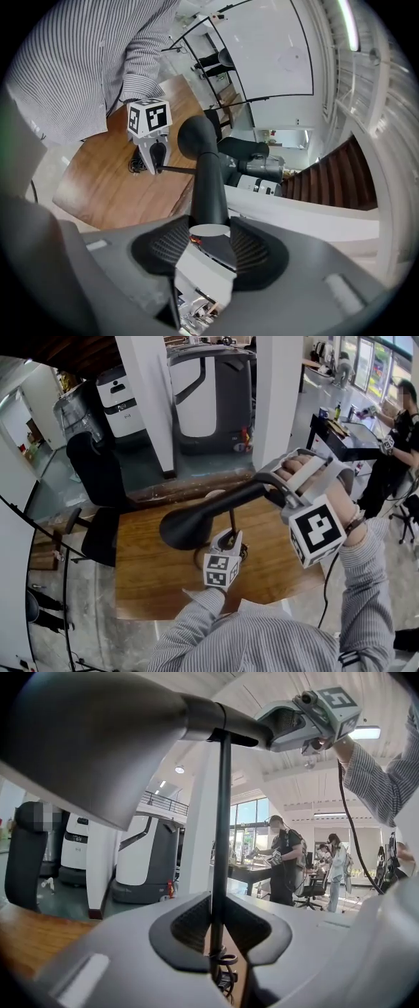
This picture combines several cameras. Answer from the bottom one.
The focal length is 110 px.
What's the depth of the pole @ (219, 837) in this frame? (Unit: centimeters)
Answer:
Roughly 9.7 cm.
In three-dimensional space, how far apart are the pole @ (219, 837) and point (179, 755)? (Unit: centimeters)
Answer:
Roughly 668.7 cm.
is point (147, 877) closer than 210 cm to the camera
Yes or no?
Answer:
Yes.
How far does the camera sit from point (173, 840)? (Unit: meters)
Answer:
Roughly 1.268 m.
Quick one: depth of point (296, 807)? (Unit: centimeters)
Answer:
Roughly 311.0 cm.
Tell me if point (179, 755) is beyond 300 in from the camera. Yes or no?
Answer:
No.
